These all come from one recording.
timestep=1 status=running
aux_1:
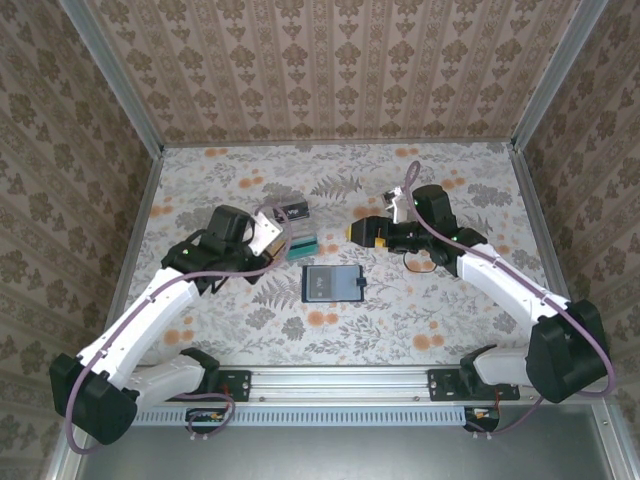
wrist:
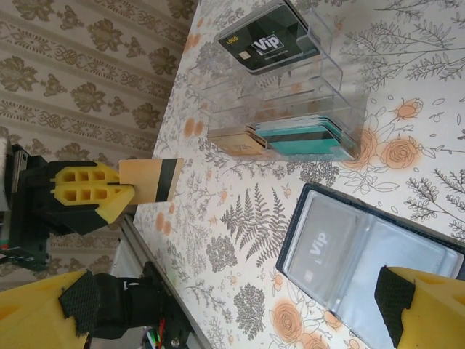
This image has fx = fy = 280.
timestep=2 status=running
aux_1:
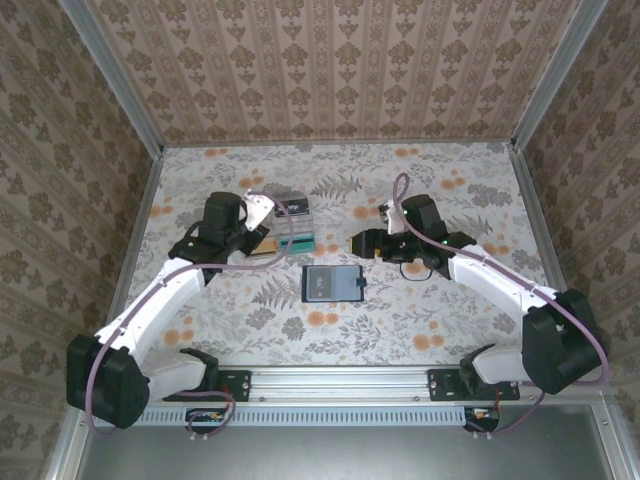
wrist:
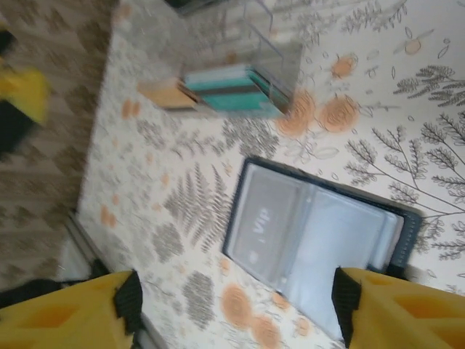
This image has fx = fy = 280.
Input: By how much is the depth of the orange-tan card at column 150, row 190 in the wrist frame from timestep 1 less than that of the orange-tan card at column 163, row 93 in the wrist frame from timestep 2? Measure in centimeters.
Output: 4.4 centimetres.
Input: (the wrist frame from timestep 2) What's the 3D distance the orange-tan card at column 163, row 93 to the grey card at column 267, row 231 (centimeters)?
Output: 19.1 centimetres.
